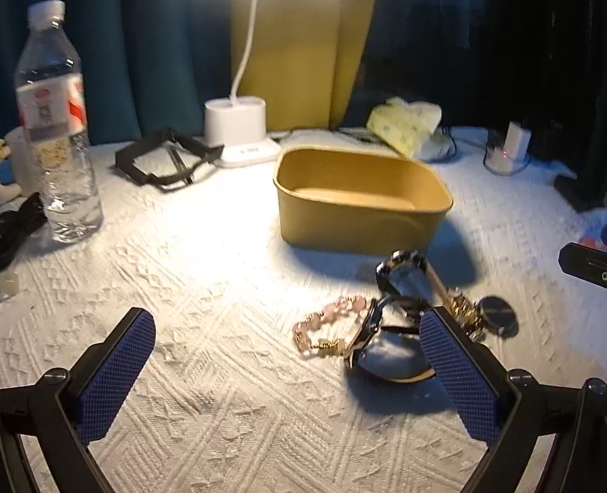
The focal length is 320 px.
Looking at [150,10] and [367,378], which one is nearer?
[367,378]

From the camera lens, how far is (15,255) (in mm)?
216

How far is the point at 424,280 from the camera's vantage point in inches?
10.39

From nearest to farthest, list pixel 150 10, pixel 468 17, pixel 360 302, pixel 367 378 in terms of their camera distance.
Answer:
pixel 367 378 < pixel 360 302 < pixel 150 10 < pixel 468 17

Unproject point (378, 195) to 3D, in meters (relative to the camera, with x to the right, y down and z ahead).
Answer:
(0.086, -0.057, 0.354)

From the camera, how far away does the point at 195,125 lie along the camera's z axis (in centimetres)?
46.7

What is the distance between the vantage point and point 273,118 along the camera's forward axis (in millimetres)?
503

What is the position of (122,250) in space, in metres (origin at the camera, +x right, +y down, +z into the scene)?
(-0.161, 0.007, 0.254)

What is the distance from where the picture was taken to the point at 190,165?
0.397 m

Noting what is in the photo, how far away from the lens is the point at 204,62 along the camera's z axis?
419 mm

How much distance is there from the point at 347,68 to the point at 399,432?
521 mm

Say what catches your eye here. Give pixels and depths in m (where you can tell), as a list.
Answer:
- empty tan box (359, 203)
- desk (239, 421): 0.158 m

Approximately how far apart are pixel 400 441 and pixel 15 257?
350mm

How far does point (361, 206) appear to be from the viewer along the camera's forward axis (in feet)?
0.792

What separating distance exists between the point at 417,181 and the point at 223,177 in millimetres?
229

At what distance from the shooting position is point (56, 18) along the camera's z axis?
0.147m

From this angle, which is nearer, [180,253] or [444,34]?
[180,253]

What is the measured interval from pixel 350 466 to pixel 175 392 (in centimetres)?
10.8
